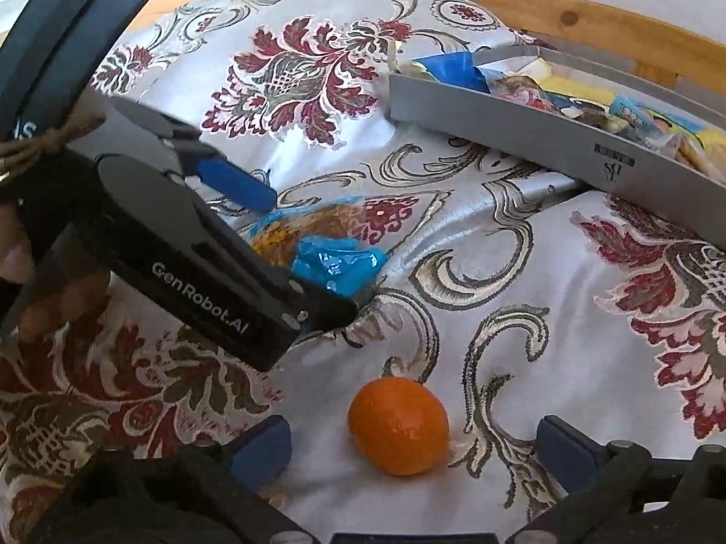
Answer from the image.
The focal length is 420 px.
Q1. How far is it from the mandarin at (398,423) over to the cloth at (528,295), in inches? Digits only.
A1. 3.1

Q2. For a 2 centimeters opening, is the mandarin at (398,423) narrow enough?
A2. no

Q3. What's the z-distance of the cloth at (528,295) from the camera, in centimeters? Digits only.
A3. 17.3

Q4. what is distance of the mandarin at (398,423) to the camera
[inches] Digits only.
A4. 5.5

